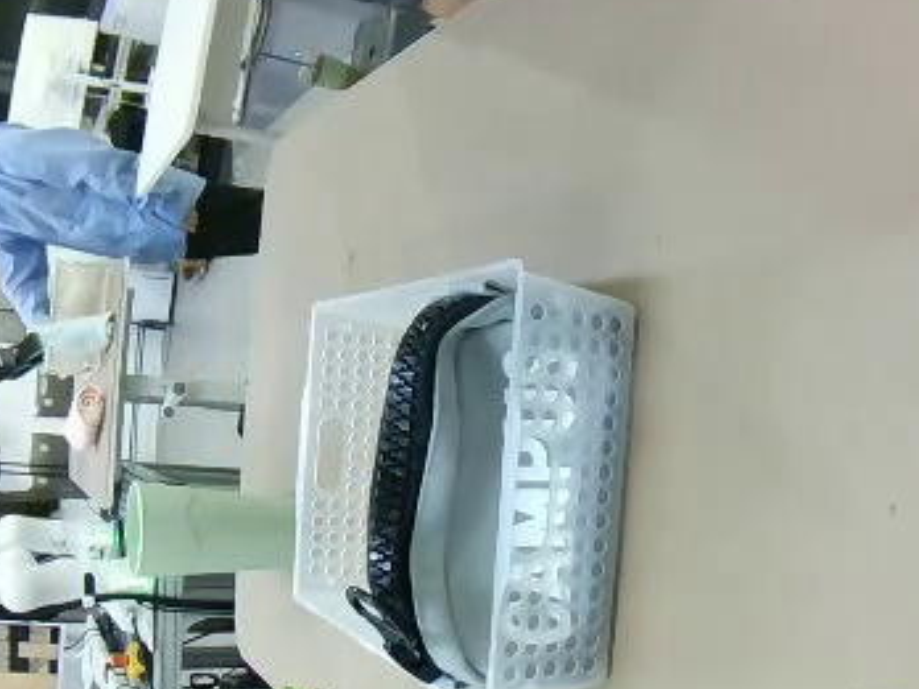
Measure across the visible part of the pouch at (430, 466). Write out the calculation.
True size ≈ 17.8 cm
Edges: (414, 673), (443, 300)
Size in the image = √((443 − 414)² + (673 − 300)²) = 374 px
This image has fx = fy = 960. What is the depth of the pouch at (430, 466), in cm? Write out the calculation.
Depth = focal length × true size / size in the image = 960 × 17.8 / 374 = 45.7 cm
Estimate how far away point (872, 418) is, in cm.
34.3
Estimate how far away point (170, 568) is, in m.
0.793
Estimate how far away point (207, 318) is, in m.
4.232
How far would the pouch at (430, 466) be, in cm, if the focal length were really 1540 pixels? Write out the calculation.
Depth = focal length × true size / size in the image = 1540 × 17.8 / 374 = 73.3 cm
